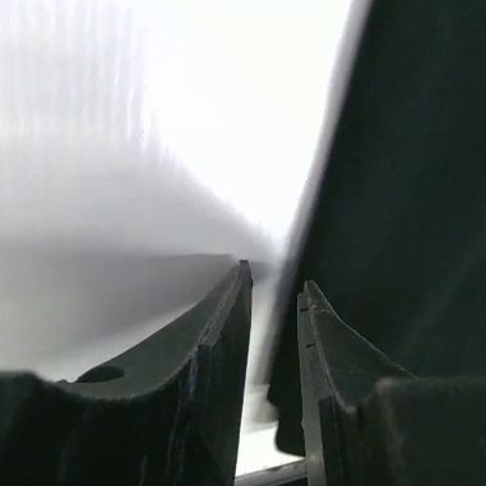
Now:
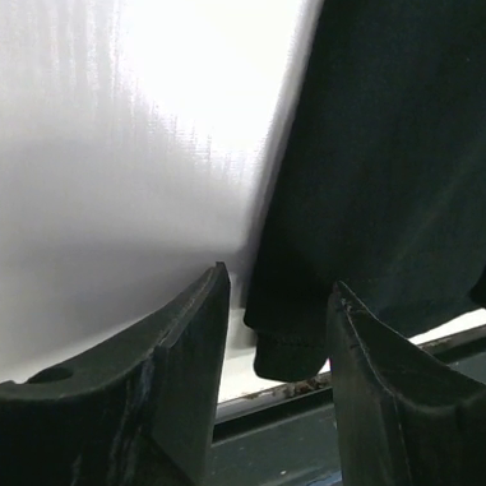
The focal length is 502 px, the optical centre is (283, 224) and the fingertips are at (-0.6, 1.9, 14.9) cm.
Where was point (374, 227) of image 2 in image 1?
[384, 315]
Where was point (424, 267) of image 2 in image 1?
[436, 351]
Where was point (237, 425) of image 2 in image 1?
out of view
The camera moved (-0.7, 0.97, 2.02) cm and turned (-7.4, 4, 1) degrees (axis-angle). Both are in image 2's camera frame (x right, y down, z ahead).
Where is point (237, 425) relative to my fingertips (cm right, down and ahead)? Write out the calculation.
In image 1: out of view, so can't triangulate
Estimated depth ≈ 20.3 cm
Right of the camera = (x − centre x) × depth ÷ focal length = (237 − 283) × 20.3 ÷ 502 = -1.9 cm
Down from the camera = (y − centre y) × depth ÷ focal length = (425 − 224) × 20.3 ÷ 502 = 8.1 cm
Offset = (right, down, depth) − fingertips = (-1.9, 8.1, 20.3) − (-0.6, 1.9, 14.9) = (-1.3, 6.2, 5.4) cm
Is that point where the fingertips would close? no
